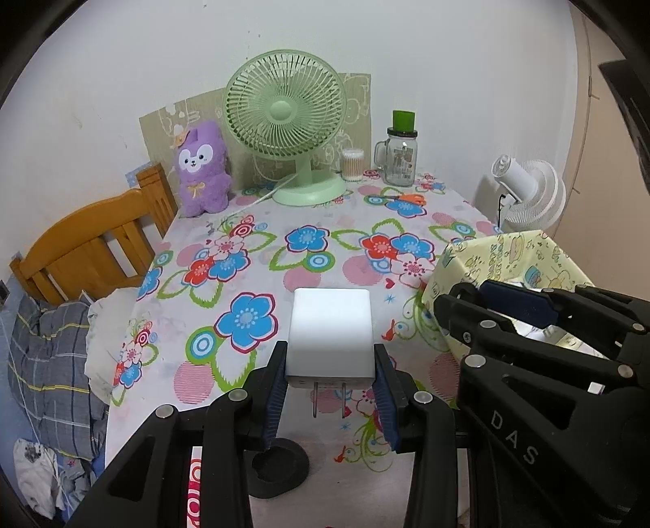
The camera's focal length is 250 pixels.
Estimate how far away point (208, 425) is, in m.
0.061
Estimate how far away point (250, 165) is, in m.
0.568
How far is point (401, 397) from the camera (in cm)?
7.6
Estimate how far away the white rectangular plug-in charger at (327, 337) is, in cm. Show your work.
True size ≈ 3.8 cm
Edge pixels: (288, 337), (373, 339)
Apparent size = √((373 − 288)² + (339 − 337)²) = 85 px
Depth = focal length × true size / apparent size = 250 × 3.8 / 85 = 11.2 cm
